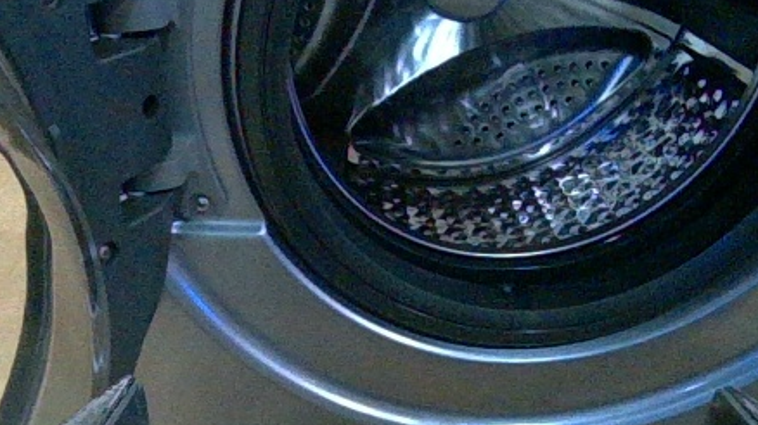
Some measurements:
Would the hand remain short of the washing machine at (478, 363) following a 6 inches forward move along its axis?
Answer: Yep.
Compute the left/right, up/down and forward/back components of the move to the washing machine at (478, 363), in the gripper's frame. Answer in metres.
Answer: Right by 0.079 metres; down by 0.236 metres; forward by 0.321 metres.
